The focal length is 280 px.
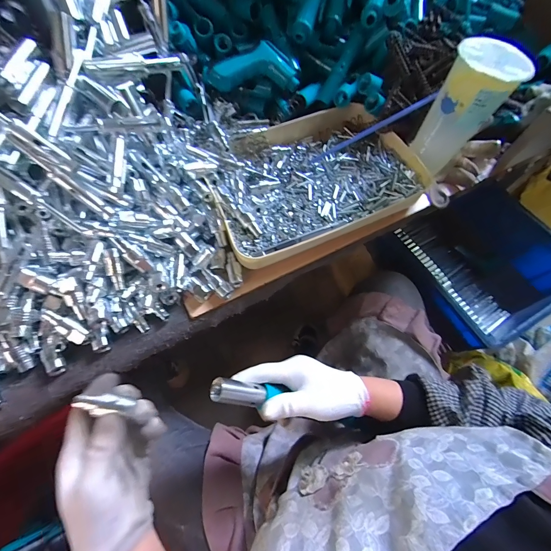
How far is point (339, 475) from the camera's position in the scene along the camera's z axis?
0.850 ft

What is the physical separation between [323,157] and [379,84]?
0.14 meters

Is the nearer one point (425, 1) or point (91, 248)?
point (91, 248)

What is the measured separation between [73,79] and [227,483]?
586mm

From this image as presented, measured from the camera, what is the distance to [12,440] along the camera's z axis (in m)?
0.66

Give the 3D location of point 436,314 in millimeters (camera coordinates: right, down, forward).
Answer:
(384, 92, 666)

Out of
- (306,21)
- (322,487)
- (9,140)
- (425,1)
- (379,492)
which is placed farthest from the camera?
(425,1)

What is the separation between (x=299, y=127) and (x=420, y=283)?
17.17 inches

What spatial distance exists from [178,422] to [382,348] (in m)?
0.39

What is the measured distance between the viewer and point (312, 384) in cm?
32.3

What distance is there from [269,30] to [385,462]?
2.112 feet

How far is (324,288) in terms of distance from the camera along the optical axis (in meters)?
1.03

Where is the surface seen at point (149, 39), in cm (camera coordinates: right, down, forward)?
(-18.5, -34.5, 40.9)

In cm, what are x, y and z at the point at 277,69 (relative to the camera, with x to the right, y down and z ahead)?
(0.4, -33.2, 45.0)

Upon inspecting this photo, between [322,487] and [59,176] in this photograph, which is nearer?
[322,487]

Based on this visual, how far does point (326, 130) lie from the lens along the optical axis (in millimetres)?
510

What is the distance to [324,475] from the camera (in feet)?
0.91

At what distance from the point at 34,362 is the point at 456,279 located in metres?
0.89

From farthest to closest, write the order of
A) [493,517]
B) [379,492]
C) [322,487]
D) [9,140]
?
[9,140] > [322,487] > [379,492] > [493,517]

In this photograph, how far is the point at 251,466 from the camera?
0.45 meters

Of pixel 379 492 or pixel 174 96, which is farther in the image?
pixel 174 96

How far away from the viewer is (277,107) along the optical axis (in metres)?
0.49

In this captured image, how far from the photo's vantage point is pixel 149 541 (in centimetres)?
27.6
